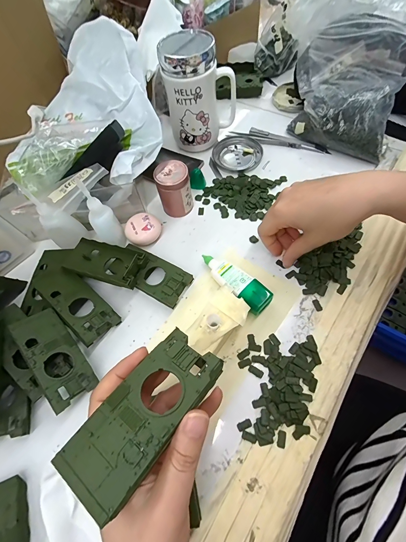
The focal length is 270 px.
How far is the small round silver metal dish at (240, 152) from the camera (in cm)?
43.8
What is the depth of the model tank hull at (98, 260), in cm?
33.9
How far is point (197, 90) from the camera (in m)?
0.358
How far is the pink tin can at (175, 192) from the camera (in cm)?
36.9
